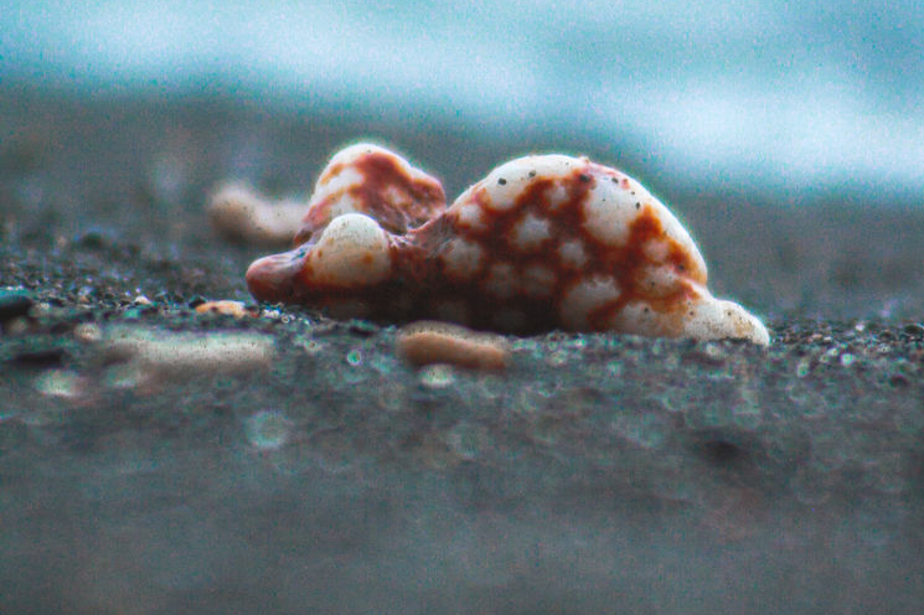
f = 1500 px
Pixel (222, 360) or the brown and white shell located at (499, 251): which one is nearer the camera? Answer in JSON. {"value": "pixel (222, 360)"}
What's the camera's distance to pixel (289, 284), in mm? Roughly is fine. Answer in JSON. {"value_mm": 174}
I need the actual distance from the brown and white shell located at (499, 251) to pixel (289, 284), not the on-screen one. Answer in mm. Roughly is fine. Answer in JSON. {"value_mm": 27}
